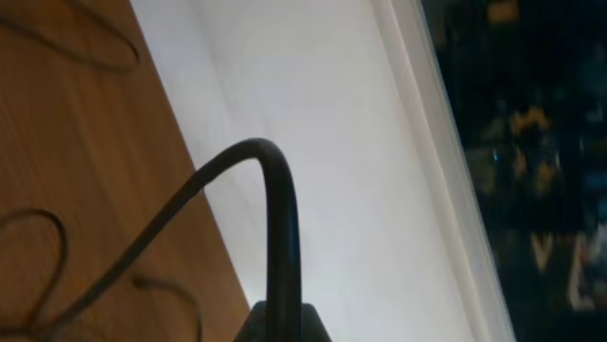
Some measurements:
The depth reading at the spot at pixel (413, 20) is 46 cm.
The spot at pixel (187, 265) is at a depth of 65 cm.
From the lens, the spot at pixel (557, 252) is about 220 cm away.
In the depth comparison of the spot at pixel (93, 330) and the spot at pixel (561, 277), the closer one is the spot at pixel (93, 330).
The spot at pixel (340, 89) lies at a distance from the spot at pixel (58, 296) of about 41 cm.
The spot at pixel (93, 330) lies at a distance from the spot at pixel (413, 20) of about 52 cm.
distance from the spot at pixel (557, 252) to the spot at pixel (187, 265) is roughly 212 cm
